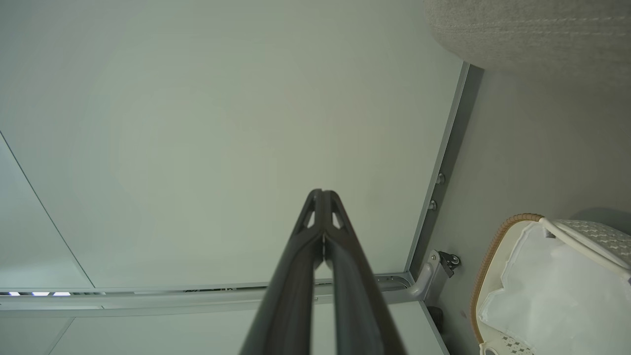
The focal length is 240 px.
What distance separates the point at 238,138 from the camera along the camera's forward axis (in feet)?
2.023

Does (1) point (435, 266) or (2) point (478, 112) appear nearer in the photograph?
(2) point (478, 112)

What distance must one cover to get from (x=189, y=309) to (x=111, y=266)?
303 mm

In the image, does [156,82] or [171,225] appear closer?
[156,82]

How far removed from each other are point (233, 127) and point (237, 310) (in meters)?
0.560

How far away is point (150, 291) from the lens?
83.9cm

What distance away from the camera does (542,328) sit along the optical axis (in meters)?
0.401

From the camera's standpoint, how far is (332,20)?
0.517m

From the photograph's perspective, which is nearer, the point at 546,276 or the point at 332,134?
the point at 546,276

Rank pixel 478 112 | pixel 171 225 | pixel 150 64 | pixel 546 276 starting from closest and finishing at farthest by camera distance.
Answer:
pixel 546 276
pixel 150 64
pixel 478 112
pixel 171 225

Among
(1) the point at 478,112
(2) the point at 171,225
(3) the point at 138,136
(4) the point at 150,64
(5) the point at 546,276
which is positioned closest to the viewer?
(5) the point at 546,276

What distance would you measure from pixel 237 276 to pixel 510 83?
95.8 centimetres

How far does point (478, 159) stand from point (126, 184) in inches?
37.10

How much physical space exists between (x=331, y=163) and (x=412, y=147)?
0.233 metres

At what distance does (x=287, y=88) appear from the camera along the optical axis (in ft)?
1.886

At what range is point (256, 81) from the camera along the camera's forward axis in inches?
22.05

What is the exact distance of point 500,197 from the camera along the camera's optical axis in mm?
569

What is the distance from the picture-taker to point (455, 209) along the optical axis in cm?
73.9

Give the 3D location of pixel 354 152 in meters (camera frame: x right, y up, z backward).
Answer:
(0.108, 0.067, -0.669)

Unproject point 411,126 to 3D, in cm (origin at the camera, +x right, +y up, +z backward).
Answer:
(25.6, 13.4, -64.5)

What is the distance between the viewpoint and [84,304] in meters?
0.707

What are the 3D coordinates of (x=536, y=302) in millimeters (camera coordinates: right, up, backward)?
(392, -225, -411)

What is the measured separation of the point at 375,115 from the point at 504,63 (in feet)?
1.311
